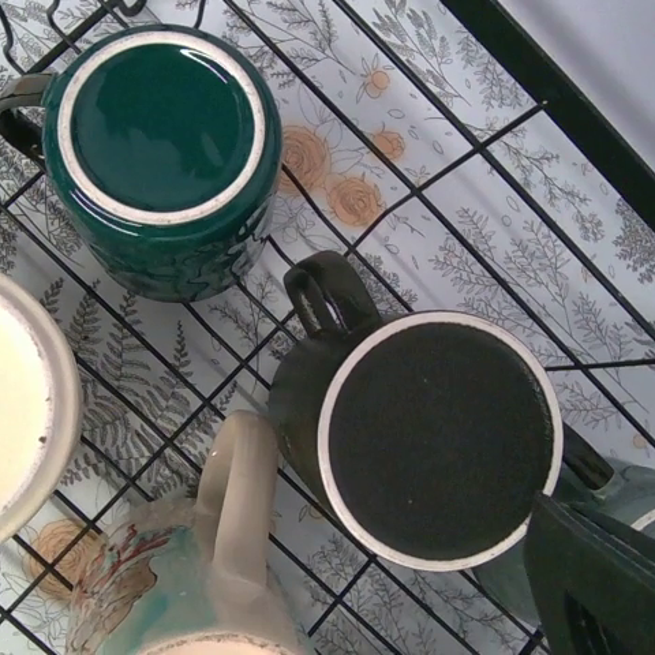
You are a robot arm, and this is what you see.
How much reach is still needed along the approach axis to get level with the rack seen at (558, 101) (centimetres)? 30.4 cm
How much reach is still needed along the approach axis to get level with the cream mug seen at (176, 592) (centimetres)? 4.8 cm
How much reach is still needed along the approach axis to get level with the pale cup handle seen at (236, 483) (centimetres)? 9.5 cm
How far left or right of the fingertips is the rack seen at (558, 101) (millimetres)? right 166 mm
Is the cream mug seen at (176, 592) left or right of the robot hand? left
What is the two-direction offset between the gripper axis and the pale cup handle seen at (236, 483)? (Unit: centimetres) left 1.4 cm; down 6.7 cm
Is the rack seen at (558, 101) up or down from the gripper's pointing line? up
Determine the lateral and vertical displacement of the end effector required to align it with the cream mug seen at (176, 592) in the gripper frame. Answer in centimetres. left 2.8 cm; down 6.9 cm
